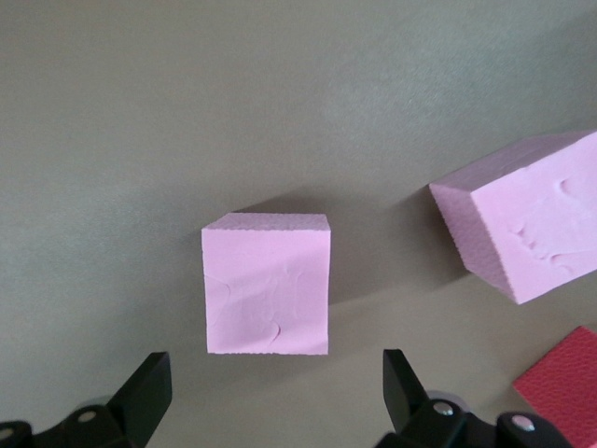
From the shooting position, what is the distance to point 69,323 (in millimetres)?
238

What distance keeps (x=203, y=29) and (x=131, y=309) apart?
0.18m

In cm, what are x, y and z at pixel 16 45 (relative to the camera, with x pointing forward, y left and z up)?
(21.0, 16.7, 10.6)

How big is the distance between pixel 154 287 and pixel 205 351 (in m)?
0.06

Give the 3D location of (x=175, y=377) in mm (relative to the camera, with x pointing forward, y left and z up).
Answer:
(243, 85, -103)

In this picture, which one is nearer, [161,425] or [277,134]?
[277,134]

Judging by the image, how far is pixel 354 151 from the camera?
0.22 m

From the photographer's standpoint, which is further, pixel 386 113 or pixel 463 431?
pixel 386 113

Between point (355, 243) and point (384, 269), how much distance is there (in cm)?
2.5

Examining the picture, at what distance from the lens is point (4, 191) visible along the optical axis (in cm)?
22.4

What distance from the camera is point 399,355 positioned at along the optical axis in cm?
14.1

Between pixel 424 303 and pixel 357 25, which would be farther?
pixel 424 303

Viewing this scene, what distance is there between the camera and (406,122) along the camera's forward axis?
0.21m

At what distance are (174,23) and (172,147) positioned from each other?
0.231 feet

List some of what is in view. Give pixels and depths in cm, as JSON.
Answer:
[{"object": "pink cube", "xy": [268, 295], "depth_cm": 17.1}]

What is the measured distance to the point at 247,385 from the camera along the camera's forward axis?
0.24m

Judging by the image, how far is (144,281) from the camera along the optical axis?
23.2 centimetres

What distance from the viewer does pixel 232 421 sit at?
0.25 m
